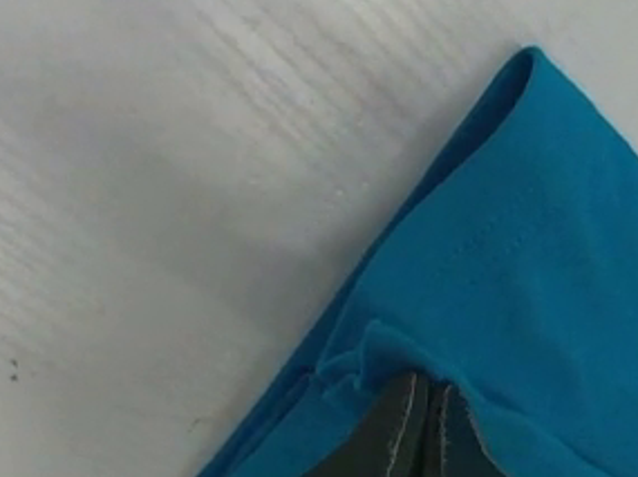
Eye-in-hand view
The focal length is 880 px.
The point at (186, 359) appears at a camera distance of 7.6 inches.
In this image, the depth of the point at (30, 256) is roughly 7.2 inches.
The point at (283, 186) lies at roughly 7.4 inches from the camera.
The straight-line distance between the point at (30, 256) and the point at (283, 186) is 2.0 inches.
The actual distance between the point at (229, 332) and the point at (186, 359) is close to 0.4 inches.
From the lens, the point at (229, 332) is about 7.6 inches away.
In this image, the depth of the point at (32, 128) is roughly 6.9 inches.
